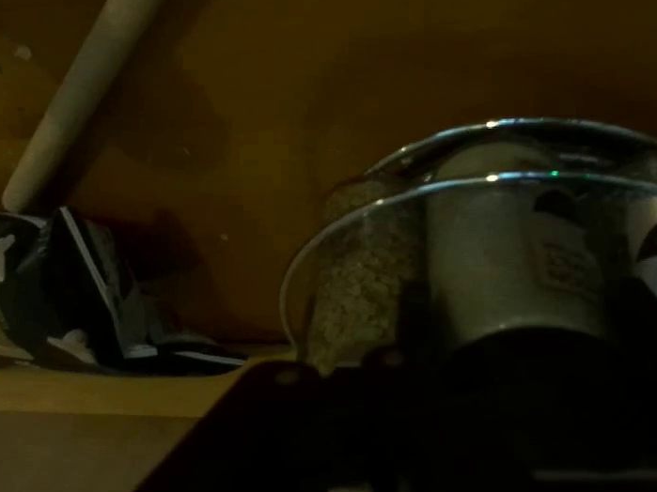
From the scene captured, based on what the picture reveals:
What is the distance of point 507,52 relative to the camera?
0.192 meters

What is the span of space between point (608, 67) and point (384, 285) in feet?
0.294

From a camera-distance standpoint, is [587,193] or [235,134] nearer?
[587,193]

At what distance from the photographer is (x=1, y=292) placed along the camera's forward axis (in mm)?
262

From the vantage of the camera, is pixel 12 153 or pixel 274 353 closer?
pixel 12 153

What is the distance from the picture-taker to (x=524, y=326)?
138 mm

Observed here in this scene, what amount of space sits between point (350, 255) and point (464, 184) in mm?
40

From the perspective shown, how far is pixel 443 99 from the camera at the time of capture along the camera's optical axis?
0.210 meters

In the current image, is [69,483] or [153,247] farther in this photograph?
[69,483]

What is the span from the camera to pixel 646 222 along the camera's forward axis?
173mm

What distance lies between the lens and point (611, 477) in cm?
9.5

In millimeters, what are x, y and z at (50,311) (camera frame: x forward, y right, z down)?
(258, -98, 23)

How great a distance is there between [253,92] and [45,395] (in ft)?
0.834

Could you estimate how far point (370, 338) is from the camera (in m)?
0.176

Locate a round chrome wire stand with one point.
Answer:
(493, 176)

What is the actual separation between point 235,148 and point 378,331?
0.101 metres

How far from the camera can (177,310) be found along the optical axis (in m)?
0.359

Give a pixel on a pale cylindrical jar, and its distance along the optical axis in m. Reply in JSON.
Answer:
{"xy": [511, 251], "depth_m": 0.156}

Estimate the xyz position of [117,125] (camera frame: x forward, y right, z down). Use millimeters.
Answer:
(247, -73, -42)
